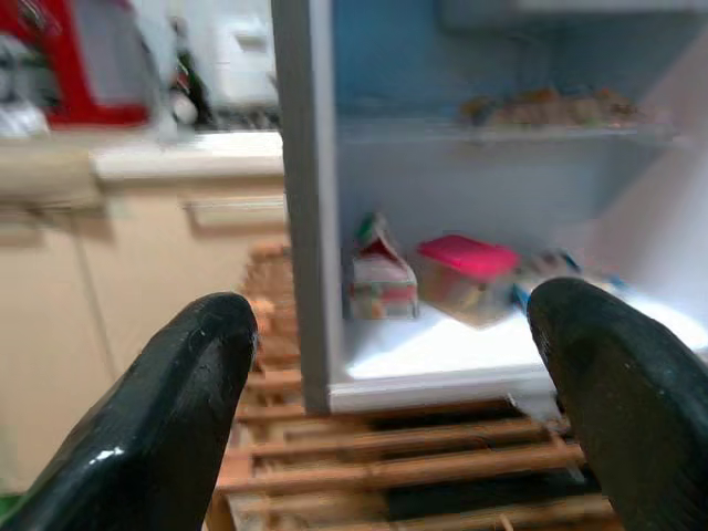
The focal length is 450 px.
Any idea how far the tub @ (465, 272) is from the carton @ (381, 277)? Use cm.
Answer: 9 cm
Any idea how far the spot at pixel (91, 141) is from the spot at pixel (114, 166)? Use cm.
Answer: 16 cm
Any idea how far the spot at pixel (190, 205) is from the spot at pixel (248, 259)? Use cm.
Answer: 13 cm
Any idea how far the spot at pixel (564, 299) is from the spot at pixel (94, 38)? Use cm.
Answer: 112 cm
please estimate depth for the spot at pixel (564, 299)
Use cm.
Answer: 9 cm
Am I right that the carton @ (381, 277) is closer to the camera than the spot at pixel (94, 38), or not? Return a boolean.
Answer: true
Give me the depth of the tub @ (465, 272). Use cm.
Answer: 46 cm
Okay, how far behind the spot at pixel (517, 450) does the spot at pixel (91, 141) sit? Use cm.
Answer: 45 cm
